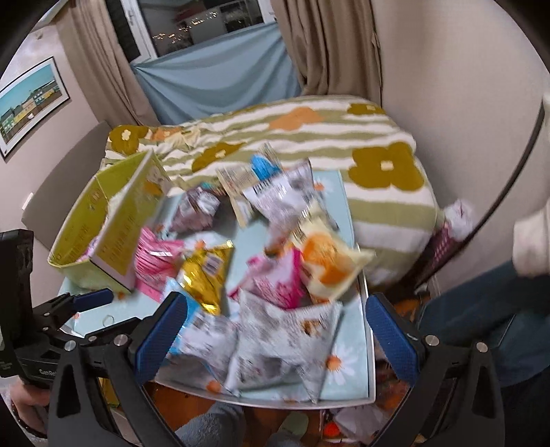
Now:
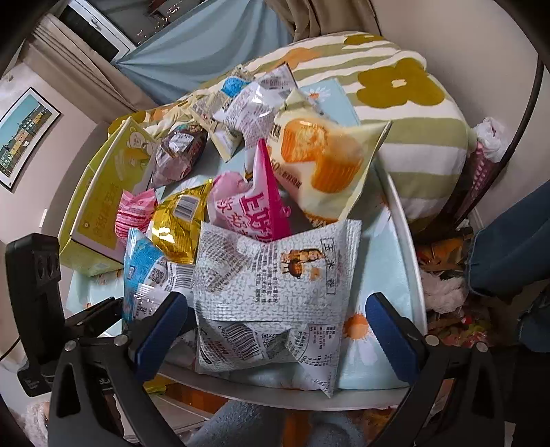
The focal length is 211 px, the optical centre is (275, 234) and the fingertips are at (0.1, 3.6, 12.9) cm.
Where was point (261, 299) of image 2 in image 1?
[291, 345]
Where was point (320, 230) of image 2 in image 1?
[319, 307]
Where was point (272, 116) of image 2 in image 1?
[297, 218]
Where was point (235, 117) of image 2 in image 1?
[266, 206]
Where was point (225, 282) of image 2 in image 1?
[269, 334]
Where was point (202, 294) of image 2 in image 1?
[253, 340]
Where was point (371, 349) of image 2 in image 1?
[341, 376]
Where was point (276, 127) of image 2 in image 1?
[300, 232]
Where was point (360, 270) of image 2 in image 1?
[337, 330]
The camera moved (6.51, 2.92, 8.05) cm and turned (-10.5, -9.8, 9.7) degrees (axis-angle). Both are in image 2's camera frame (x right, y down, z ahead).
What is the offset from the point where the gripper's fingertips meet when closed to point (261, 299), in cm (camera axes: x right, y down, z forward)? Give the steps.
Same point in image 1: (291, 345)
Lens distortion: noticeable, but triangulation still works here
With the camera's turn undone = (291, 345) rotated by (10.5, 9.8, -9.7) degrees = (340, 295)
Parallax in x = 340 − 261 = 79 px
Pixels from centre = 340 − 275 = 65 px
Depth = (focal length × move right − pixels from centre × move ahead) ÷ parallax = (211 × 6.51 − 65 × 8.05) ÷ 79 = (1373.61 − 523.25) ÷ 79 = 850.36 ÷ 79 = 10.8 cm
Right of the camera = (x − centre x) × depth ÷ focal length = (261 − 275) × 10.8 ÷ 211 = -0.7 cm
Down from the camera = (y − centre y) × depth ÷ focal length = (299 − 234) × 10.8 ÷ 211 = 3.3 cm
From the fingertips = (right, down, depth) − fingertips = (-0.7, 3.3, 10.8) − (0.1, 3.6, 12.9) = (-0.8, -0.3, -2.1) cm
Between the fingers? yes
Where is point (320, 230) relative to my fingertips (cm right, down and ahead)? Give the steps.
Same point in image 1: (319, 307)
Lens distortion: too large to triangulate
Depth by eye ≈ 12.6 cm
Right of the camera = (x − centre x) × depth ÷ focal length = (320 − 275) × 12.6 ÷ 211 = 2.7 cm
Down from the camera = (y − centre y) × depth ÷ focal length = (230 − 234) × 12.6 ÷ 211 = -0.2 cm
From the fingertips = (right, down, depth) − fingertips = (2.7, -0.2, 12.6) − (0.1, 3.6, 12.9) = (2.6, -3.8, -0.3) cm
Between the fingers? no
